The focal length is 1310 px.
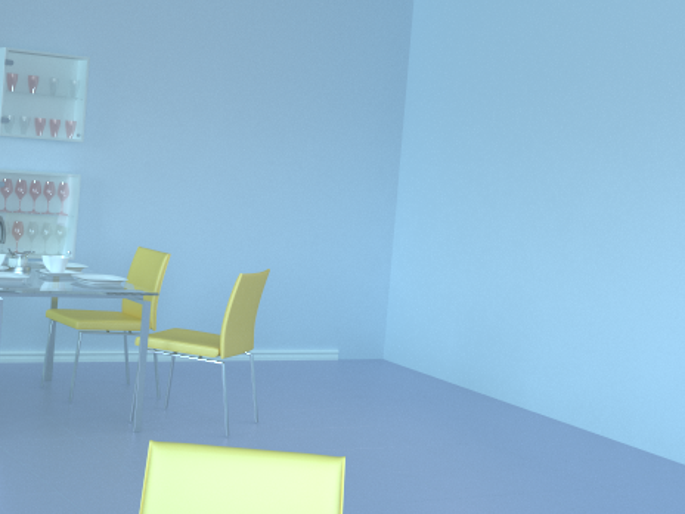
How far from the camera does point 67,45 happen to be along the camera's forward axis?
691 centimetres

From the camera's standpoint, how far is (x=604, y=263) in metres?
6.35

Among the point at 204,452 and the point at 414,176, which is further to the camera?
the point at 414,176

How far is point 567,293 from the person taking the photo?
6.59 meters

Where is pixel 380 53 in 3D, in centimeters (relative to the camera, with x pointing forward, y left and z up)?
(793, -23, 124)

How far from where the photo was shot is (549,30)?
22.3 feet

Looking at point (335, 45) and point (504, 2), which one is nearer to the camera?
point (504, 2)

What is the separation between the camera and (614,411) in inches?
246

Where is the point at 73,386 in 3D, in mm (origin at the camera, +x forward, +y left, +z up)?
(6022, 1237, -592)

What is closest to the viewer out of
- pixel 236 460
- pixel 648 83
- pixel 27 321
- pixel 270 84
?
pixel 236 460

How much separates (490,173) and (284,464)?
5084mm

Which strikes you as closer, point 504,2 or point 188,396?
point 188,396

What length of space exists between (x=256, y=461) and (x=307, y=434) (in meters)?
3.51

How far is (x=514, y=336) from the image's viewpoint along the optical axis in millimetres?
6975

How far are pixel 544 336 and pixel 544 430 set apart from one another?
0.60m

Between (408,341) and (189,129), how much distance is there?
1.85 meters

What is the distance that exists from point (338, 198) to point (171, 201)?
3.58 ft

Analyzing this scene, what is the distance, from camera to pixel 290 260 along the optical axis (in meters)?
7.76

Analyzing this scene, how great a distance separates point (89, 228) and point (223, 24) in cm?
139

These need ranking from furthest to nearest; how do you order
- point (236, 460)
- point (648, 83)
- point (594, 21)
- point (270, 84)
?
point (270, 84), point (594, 21), point (648, 83), point (236, 460)

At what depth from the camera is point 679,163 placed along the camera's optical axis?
19.4 feet

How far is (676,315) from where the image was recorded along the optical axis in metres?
5.90

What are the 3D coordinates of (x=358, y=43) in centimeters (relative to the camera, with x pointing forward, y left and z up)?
(784, -9, 128)
